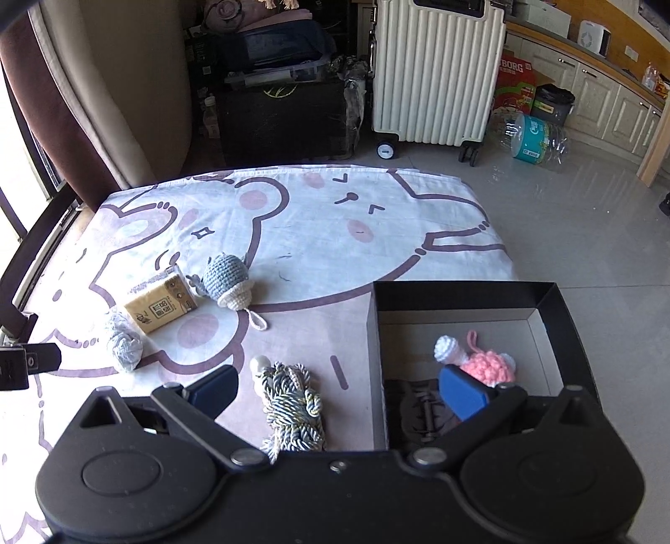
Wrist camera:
I need to know if the pink crochet doll at pixel x=486, y=364 is closer than 39 cm to the camera. Yes or no? yes
I need to know if the plastic bottle pack at pixel x=534, y=138 is closer than 200 cm to the camera. Yes or no? yes
I need to know if the cream suitcase at pixel x=436, y=71 is closer than 140 cm to the camera. Yes or no? yes
I need to know if the black box at pixel x=559, y=306 is closer than 50 cm to the camera. Yes or no? yes
I need to know if point x=359, y=114 is closer than 46 cm to the camera. Yes or no? no
I need to know if point x=314, y=245 is closer than 20 cm to the camera. Yes or no? no
